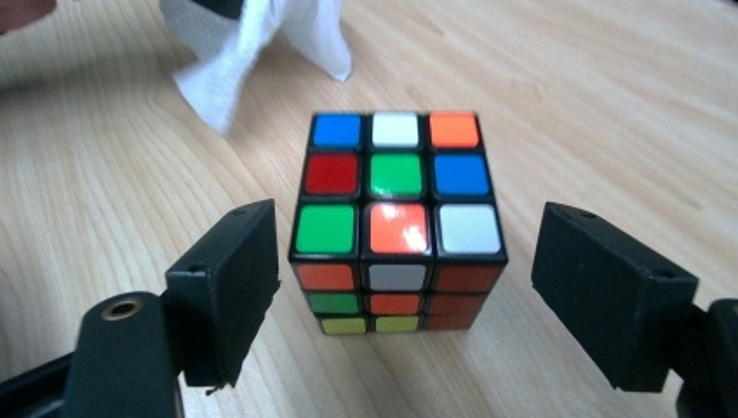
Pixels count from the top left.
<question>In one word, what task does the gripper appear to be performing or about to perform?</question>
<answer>Grasping</answer>
<question>How much further from the camera does the spot at (x=234, y=166) appear to be than the scrambled colour cube located at (x=395, y=209)? (in centimeters)</question>
<answer>The gap is 8.7 cm.</answer>
<question>What's the camera-distance offset of the spot at (x=296, y=129) beyond the spot at (x=265, y=347)? (in centimeters)</question>
<answer>6.8 cm more distance.</answer>
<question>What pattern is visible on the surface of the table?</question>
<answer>Light wood grain</answer>
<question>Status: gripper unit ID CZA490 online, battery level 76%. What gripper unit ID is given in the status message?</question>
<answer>CZA490</answer>
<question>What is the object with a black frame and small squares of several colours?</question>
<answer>A Rubik's cube</answer>
